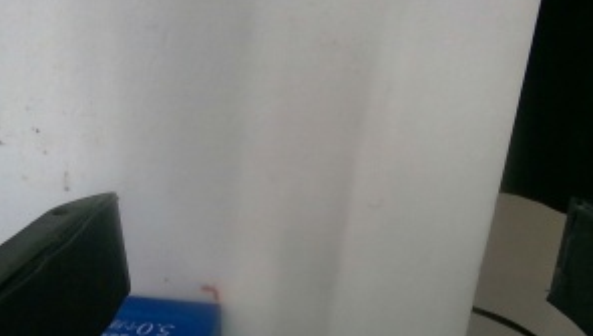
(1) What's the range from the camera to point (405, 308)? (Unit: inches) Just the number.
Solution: 9.4
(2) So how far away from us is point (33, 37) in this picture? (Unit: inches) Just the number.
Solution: 8.1
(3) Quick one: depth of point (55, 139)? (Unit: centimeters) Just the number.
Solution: 21.9
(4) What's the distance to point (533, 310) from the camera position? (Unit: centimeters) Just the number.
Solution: 99.0
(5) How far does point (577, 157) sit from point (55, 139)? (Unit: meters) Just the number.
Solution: 0.355
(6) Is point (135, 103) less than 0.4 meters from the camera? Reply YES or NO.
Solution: YES
